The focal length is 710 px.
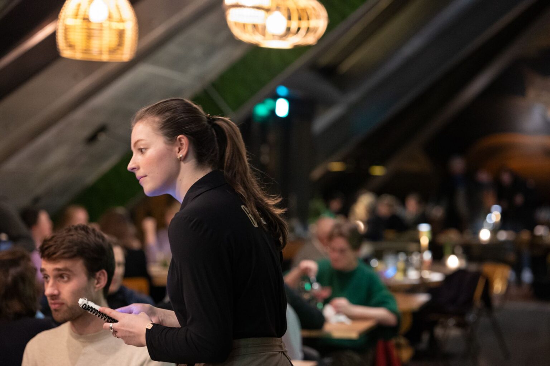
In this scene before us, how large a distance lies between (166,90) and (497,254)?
22.2ft

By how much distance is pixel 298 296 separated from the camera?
381 cm

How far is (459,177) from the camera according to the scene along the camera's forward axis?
52.5ft

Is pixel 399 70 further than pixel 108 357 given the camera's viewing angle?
Yes

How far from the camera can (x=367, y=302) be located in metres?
4.58

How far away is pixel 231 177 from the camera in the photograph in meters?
1.80

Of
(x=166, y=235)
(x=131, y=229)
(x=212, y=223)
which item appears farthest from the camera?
(x=166, y=235)

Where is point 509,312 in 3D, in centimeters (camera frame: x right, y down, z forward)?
(344, 190, 1046)

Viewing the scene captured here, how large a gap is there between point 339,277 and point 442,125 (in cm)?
1380

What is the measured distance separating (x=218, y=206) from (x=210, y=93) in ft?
25.2

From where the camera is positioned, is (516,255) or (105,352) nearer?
(105,352)

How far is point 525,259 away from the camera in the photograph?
566 inches

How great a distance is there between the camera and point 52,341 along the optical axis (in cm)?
227

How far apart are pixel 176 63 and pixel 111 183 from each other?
87.1 inches

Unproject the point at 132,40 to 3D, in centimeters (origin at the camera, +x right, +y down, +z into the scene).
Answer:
(-98, -98, 490)

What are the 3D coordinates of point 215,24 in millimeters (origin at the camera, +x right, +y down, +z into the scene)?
(-650, -1720, 7723)

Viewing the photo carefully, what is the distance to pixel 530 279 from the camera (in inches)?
558

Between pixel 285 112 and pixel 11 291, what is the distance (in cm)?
963

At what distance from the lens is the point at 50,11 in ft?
18.2

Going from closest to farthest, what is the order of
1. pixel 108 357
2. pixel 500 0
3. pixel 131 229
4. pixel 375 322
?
pixel 108 357, pixel 375 322, pixel 131 229, pixel 500 0

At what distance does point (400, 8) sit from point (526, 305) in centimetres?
514

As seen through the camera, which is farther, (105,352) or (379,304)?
(379,304)

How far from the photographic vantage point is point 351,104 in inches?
546
